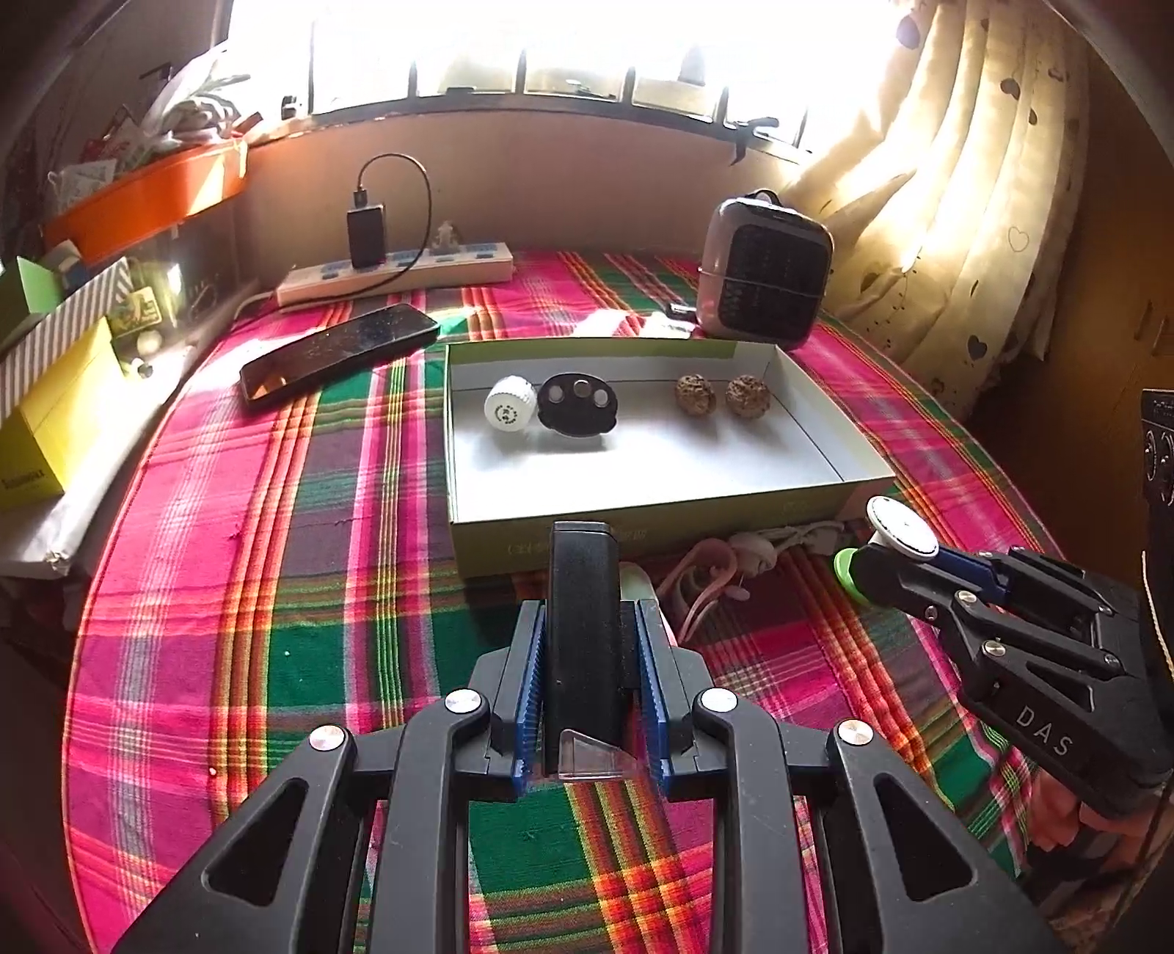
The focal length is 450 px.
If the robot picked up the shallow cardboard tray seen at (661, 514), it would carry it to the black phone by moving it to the left in the frame.
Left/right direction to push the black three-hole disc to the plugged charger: left.
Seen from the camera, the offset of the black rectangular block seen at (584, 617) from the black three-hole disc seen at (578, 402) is 4 mm right, 83 mm down and 148 mm back.
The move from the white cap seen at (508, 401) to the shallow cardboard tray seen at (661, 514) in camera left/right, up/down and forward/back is 72 mm right, 59 mm down and 57 mm back.
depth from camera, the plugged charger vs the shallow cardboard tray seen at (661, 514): farther
